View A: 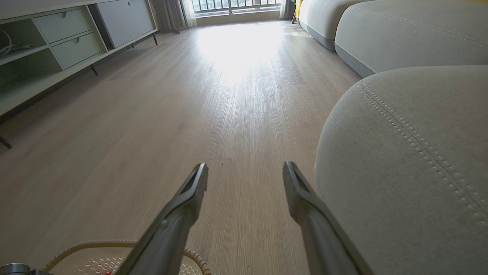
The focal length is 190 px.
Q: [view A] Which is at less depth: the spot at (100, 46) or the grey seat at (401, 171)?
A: The closer one is the grey seat at (401, 171).
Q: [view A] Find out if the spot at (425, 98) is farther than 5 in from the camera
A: Yes
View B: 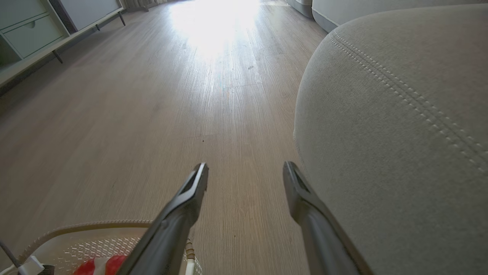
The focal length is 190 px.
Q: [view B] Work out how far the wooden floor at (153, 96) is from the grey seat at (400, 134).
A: roughly 35.8 in
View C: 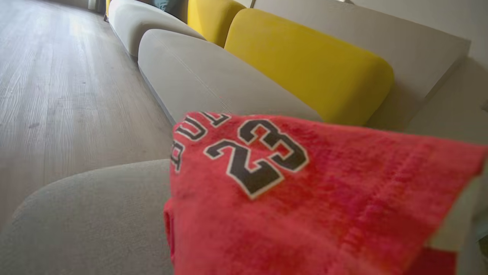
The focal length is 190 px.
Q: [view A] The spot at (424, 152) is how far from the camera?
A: It's about 7.3 in away.
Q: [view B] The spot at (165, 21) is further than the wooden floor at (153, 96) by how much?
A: The spot at (165, 21) is farther by 38.7 in.
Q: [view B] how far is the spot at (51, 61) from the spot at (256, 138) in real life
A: Looks like 73.9 in.
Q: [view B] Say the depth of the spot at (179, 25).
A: Roughly 65.7 in.
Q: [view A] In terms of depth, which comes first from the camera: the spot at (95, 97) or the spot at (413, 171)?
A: I'd say the spot at (413, 171).
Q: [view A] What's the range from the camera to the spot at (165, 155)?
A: The camera is 27.5 in from the spot at (165, 155).
